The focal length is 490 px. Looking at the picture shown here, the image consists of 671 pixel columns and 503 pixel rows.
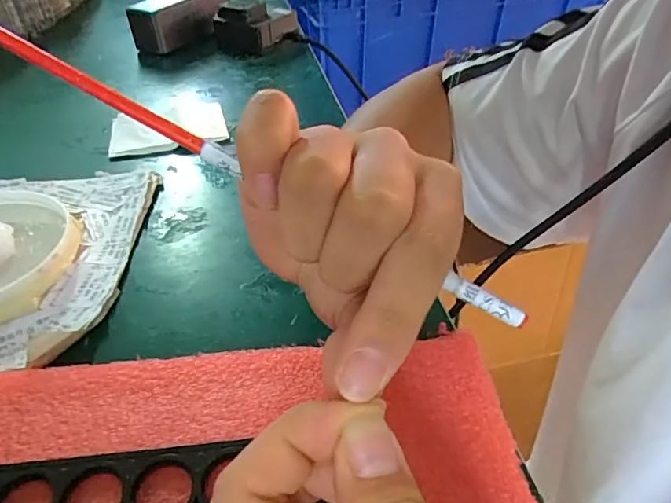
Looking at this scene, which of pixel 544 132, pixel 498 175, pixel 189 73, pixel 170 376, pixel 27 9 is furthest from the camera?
pixel 27 9

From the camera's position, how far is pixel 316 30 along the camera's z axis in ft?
2.642

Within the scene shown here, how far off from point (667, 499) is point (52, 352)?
0.282 metres

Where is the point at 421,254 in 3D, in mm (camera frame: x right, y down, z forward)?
(22, 1, 132)

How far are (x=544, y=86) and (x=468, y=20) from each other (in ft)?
2.298

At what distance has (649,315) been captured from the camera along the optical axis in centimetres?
23.1

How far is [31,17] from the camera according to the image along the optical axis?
670mm

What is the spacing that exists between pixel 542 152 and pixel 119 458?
10.62 inches

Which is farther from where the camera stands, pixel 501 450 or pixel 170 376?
pixel 170 376

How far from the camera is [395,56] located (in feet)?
2.933

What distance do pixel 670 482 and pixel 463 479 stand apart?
0.081 metres

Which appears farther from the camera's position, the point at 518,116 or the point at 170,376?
the point at 518,116

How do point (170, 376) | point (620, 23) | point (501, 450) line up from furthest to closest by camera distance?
point (620, 23) → point (170, 376) → point (501, 450)

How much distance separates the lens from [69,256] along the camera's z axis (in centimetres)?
29.9

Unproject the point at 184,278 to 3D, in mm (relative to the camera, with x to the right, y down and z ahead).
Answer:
(-93, 17, 296)

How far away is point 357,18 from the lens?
810 mm

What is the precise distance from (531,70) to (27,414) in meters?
0.317

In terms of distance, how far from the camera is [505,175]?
1.048 ft

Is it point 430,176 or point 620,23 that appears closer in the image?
point 430,176

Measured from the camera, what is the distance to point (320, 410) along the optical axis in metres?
0.119

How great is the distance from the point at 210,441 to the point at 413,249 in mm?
131

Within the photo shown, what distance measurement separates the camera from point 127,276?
0.297m

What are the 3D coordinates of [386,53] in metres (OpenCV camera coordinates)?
(0.084, -0.334, 0.877)
